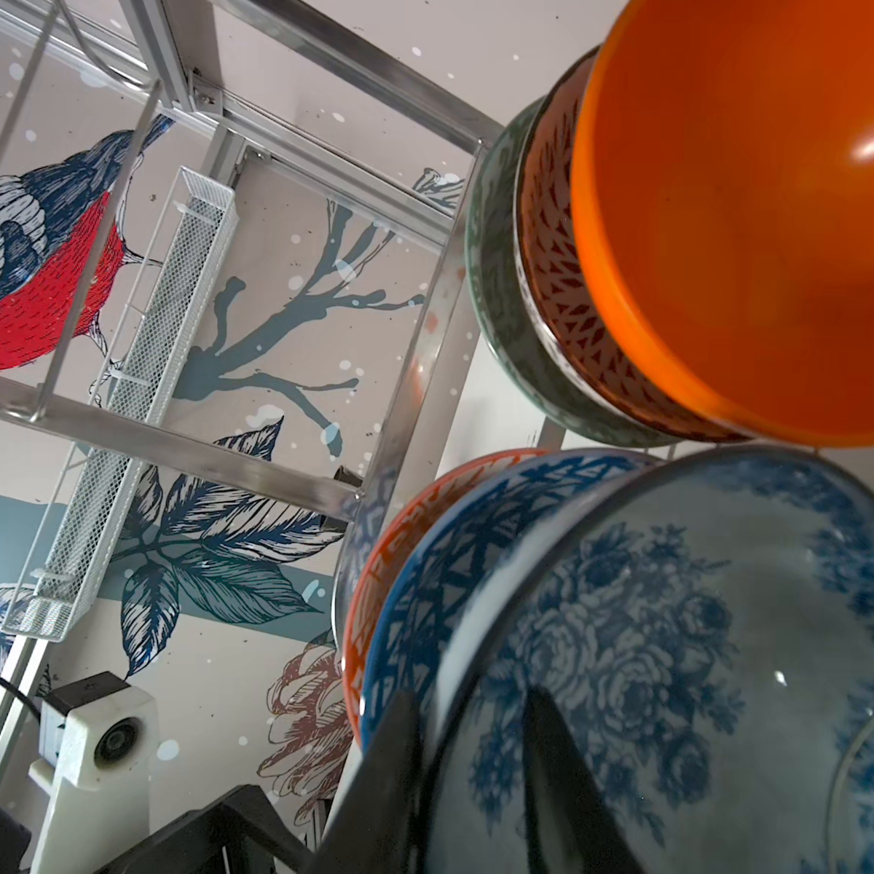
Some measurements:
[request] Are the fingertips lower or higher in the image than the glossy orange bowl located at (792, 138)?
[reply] Lower.
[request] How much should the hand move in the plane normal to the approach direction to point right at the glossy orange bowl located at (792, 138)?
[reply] 3.5in to the right; 3.7in up.
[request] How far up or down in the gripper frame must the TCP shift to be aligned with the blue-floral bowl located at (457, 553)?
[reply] 0.5in up.
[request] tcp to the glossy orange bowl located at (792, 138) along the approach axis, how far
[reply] 3.5in.
